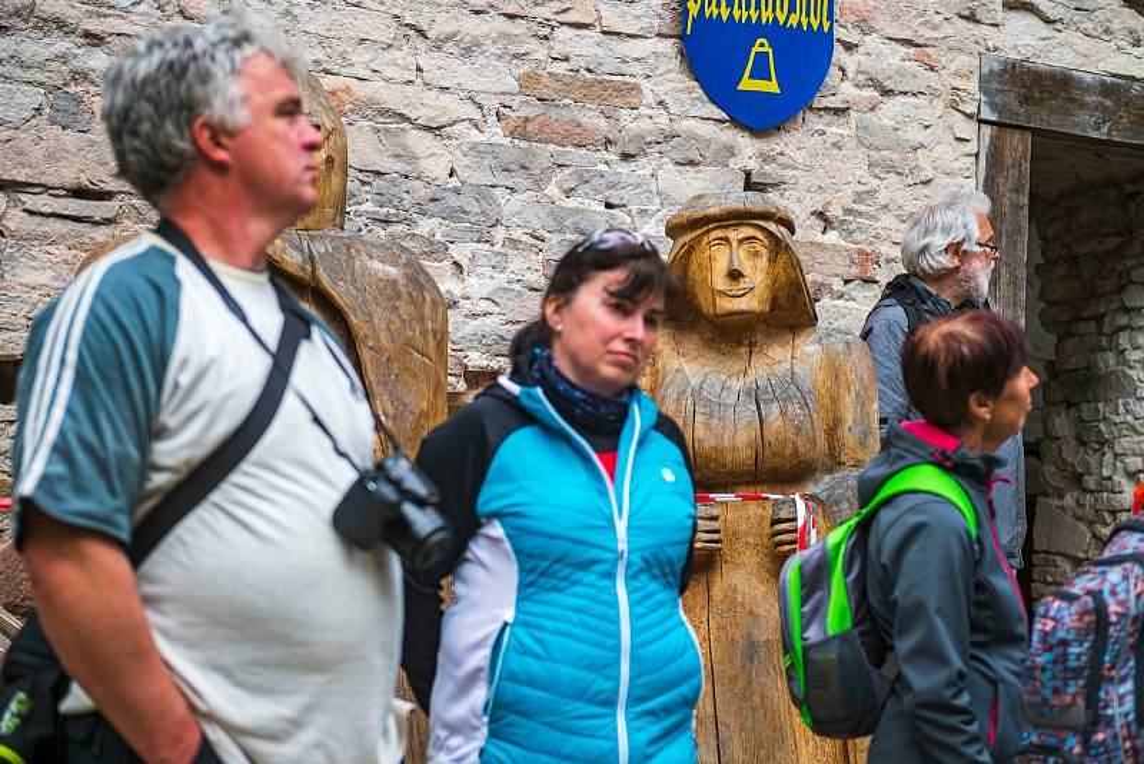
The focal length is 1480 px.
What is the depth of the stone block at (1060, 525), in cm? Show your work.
Edges: (1033, 544), (1095, 544)
Actual span ≈ 34.2 cm
Apparent span = 1095 − 1033 = 62 px
Distance = focal length × actual span ÷ apparent span = 1480 × 34.2 ÷ 62 = 816.4 cm
